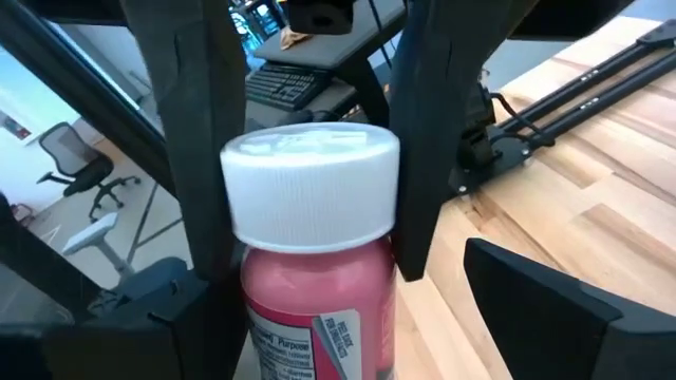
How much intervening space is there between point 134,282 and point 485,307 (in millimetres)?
1591

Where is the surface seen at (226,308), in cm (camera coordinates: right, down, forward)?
(-2.5, 2.7, 7.9)

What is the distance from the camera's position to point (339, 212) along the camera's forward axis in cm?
6.5

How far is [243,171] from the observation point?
65 mm

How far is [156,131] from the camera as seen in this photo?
374 mm

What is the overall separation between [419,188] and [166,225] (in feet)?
10.47

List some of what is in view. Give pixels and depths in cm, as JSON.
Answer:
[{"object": "white cap", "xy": [312, 179], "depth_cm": 6.2}]

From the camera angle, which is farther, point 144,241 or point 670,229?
point 144,241

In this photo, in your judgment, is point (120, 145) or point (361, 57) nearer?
point (120, 145)

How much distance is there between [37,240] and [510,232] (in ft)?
2.08

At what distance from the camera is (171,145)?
0.231ft

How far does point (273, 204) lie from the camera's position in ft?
0.21

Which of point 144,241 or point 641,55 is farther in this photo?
point 144,241

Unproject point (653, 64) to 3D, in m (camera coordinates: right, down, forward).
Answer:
(0.472, -0.188, 0.503)

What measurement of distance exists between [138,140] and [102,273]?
2629mm

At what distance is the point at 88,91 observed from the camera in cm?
32.1

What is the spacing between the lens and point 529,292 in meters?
0.08

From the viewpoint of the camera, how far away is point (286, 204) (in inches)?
2.53
